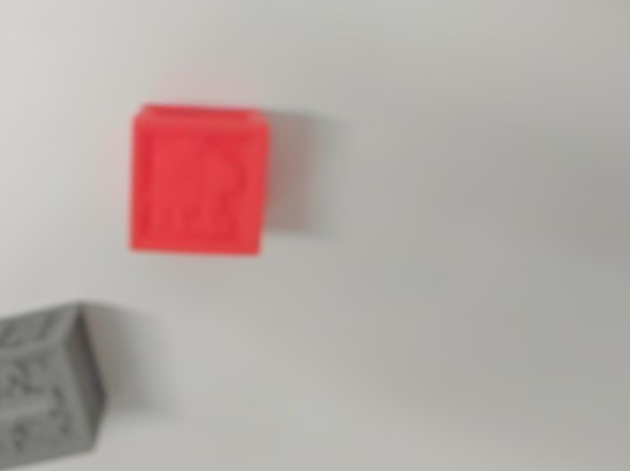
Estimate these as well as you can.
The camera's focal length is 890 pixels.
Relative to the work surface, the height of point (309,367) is 0.0 centimetres.
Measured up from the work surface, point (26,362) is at 5.2 centimetres.
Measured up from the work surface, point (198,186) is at 5.1 centimetres.
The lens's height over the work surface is 40.5 centimetres.
